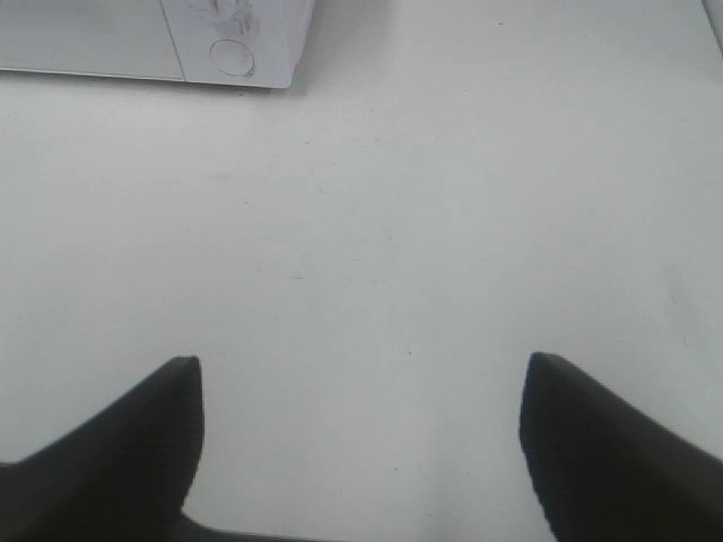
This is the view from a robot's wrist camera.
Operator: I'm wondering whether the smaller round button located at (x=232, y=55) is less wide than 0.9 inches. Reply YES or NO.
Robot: NO.
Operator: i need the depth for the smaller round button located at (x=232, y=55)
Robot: Approximately 46.5 centimetres.
